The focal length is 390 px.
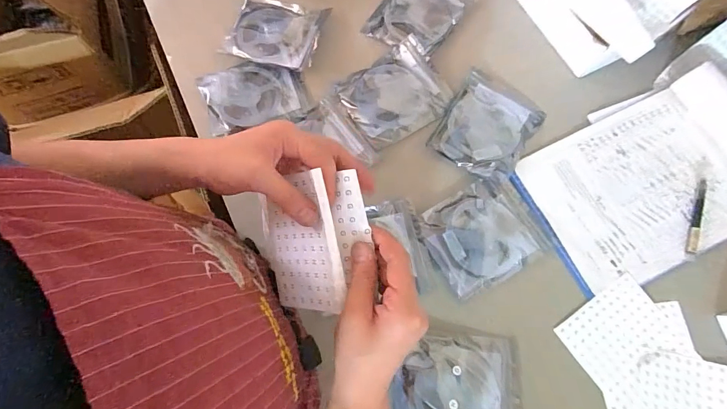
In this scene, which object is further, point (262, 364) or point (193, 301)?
point (262, 364)

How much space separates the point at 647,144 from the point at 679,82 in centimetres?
10.1

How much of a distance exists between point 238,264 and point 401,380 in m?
0.264

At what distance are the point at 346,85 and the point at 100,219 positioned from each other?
0.409 m

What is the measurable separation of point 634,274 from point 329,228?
43.0 centimetres

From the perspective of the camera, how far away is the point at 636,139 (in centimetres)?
56.8

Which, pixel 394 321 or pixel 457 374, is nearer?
pixel 394 321

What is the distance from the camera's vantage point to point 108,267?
211 millimetres

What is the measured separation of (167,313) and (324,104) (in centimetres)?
40.7

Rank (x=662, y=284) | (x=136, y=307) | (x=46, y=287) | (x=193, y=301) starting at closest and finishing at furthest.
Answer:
(x=46, y=287)
(x=136, y=307)
(x=193, y=301)
(x=662, y=284)

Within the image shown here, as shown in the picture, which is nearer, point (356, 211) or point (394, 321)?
point (394, 321)

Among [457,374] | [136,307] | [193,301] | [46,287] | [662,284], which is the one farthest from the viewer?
[662,284]

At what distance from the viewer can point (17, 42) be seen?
0.672 m

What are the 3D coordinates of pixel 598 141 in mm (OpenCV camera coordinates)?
(331, -90, 567)

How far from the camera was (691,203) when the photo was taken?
548 millimetres

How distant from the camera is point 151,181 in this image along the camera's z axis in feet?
1.081

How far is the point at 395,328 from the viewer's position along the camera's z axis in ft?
0.983

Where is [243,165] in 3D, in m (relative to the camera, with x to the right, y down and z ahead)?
(-0.099, -0.032, 0.313)

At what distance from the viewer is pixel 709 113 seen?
568mm

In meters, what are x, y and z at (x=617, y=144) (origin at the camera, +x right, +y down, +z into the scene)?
(0.356, -0.086, 0.568)

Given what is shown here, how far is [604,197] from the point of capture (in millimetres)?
550

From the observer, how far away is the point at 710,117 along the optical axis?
0.568 m

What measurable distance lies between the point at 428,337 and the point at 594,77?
45.5 cm
